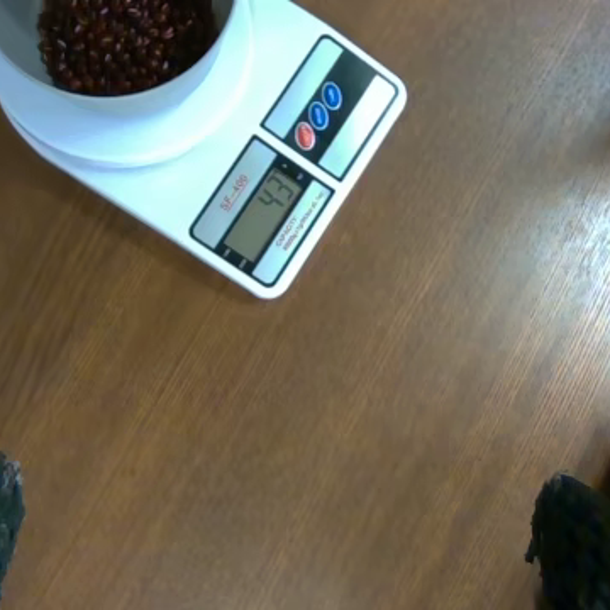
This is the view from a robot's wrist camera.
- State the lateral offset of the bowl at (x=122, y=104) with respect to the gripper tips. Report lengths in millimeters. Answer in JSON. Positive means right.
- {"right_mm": -73}
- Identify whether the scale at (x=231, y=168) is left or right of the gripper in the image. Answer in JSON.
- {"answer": "left"}
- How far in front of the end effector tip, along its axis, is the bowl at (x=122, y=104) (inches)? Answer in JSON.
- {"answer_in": 7}
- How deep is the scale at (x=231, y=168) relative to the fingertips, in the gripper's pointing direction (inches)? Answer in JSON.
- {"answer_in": 9}
